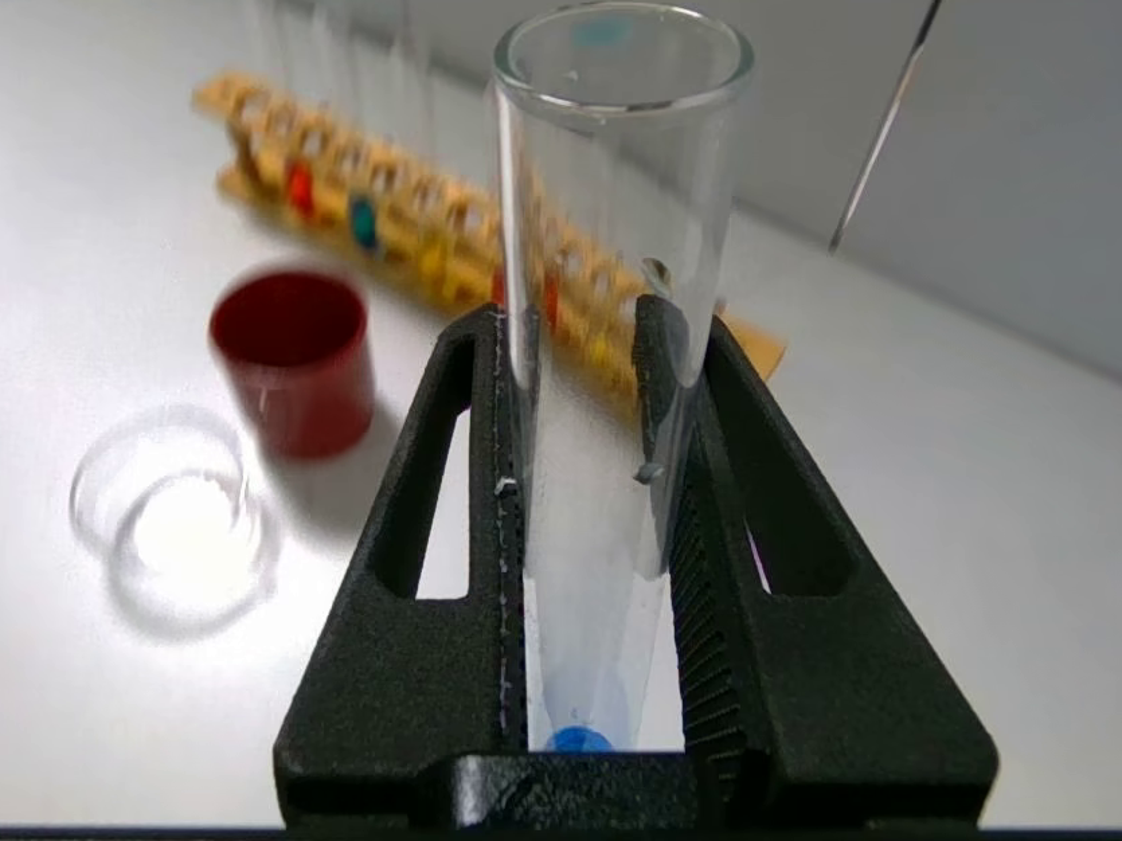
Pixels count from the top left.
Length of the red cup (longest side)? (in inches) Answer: 4.1in
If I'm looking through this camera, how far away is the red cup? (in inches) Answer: 19.3in
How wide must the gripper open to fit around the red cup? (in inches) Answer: 2.8in
